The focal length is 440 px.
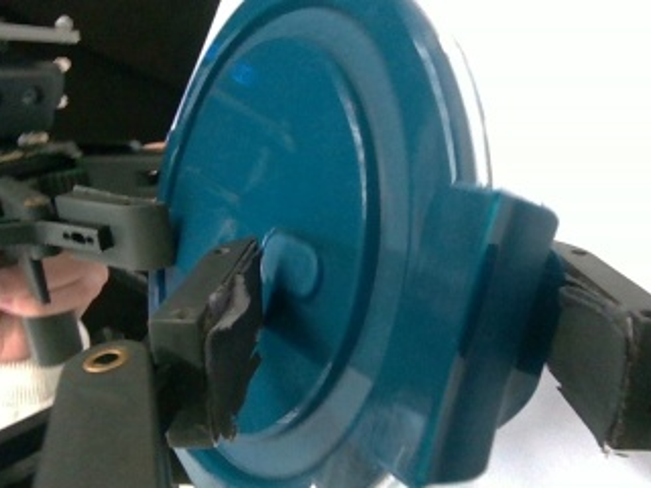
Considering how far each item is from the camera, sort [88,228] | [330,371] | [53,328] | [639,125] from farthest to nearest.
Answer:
[53,328] → [88,228] → [639,125] → [330,371]

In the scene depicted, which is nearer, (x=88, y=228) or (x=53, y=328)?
(x=88, y=228)

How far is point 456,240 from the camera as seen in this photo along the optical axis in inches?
2.50

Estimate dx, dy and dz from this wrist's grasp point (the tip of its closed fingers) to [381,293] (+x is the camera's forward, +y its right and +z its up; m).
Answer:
(-0.032, -0.007, -0.003)

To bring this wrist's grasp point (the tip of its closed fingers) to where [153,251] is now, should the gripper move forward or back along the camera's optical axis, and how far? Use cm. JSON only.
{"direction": "forward", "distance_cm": 4.5}

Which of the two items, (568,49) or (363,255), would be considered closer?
(363,255)

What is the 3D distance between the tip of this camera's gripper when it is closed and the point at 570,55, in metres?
0.099

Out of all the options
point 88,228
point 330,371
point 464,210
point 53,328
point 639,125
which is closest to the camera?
point 464,210

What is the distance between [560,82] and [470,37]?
0.048 m

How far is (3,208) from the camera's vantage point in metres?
0.169

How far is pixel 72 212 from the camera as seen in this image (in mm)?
155

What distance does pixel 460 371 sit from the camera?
6.3 cm

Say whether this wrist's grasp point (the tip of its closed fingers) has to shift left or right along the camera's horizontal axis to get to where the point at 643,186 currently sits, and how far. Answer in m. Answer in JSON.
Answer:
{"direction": "right", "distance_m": 0.072}

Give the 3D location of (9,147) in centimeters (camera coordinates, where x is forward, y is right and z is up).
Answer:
(21.1, -14.3, 4.4)

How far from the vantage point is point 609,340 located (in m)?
0.065

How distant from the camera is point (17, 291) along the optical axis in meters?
0.212

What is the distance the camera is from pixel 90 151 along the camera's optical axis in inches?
9.10

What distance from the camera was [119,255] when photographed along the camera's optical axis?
15.6 centimetres

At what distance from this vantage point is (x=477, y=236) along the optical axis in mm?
61

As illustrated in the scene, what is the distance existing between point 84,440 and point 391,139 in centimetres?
6.2

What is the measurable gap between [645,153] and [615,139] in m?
0.010

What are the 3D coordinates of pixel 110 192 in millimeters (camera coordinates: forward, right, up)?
(219, -102, 25)

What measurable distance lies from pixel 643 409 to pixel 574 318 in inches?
0.66

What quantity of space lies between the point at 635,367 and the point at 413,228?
0.039m

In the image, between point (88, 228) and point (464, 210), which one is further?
point (88, 228)

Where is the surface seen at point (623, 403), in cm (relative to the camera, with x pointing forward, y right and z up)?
(6.3, 4.5, -2.4)

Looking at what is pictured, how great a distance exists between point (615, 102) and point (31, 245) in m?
0.202
